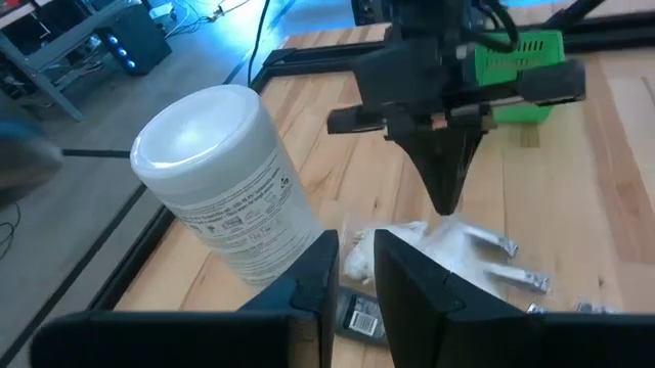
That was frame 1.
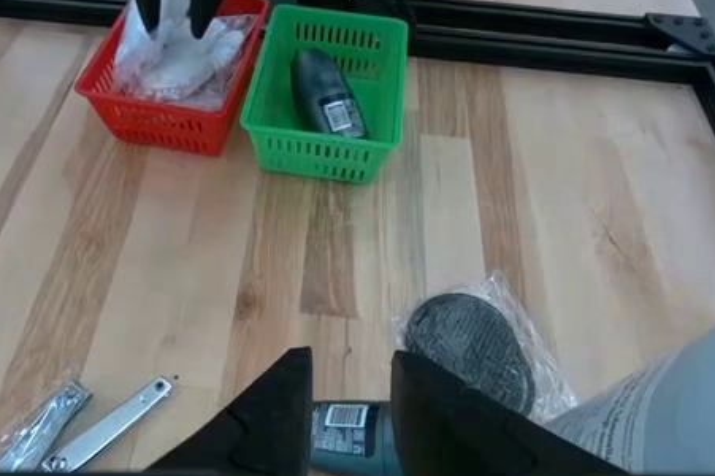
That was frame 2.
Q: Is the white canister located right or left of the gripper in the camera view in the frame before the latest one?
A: Left
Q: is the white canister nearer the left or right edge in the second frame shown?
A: Right
